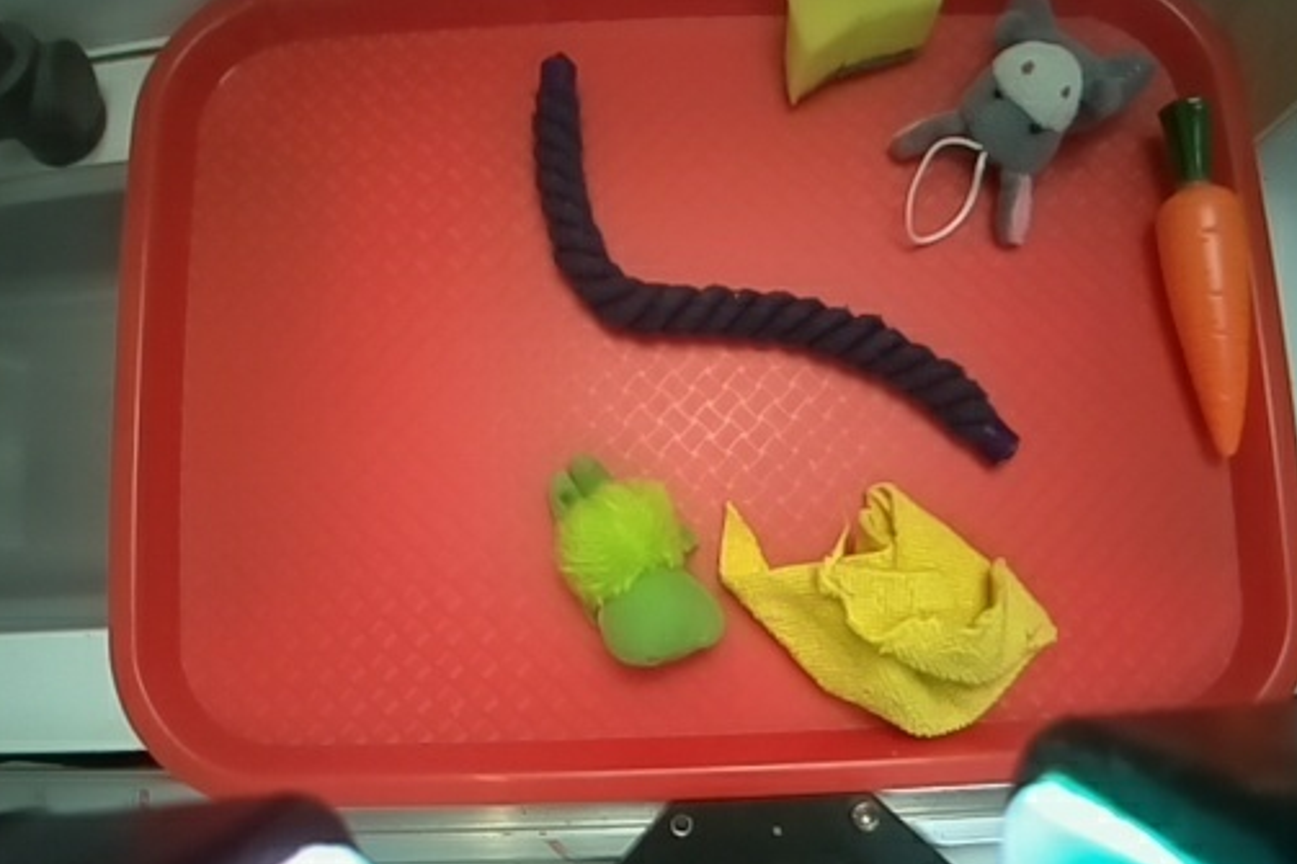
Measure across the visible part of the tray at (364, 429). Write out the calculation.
True size ≈ 41.2 cm
Edge pixels: (117, 392), (1282, 353)
Apparent size = √((1282 − 117)² + (392 − 353)²) = 1166 px
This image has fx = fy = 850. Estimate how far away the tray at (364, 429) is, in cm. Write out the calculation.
Depth = focal length × true size / apparent size = 850 × 41.2 / 1166 = 30.0 cm
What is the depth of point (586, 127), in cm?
31.5
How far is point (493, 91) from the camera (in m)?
0.315
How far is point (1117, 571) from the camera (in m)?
0.301
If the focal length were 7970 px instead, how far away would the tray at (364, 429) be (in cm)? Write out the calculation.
Depth = focal length × true size / apparent size = 7970 × 41.2 / 1166 = 281.6 cm
